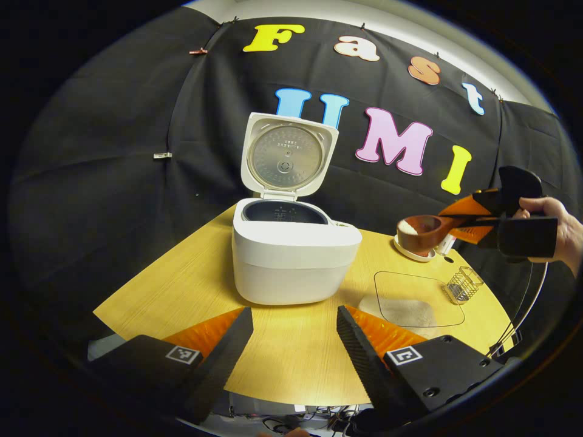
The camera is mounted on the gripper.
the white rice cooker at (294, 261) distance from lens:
29 centimetres
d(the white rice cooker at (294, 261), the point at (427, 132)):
94 centimetres
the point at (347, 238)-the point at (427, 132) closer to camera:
the point at (347, 238)
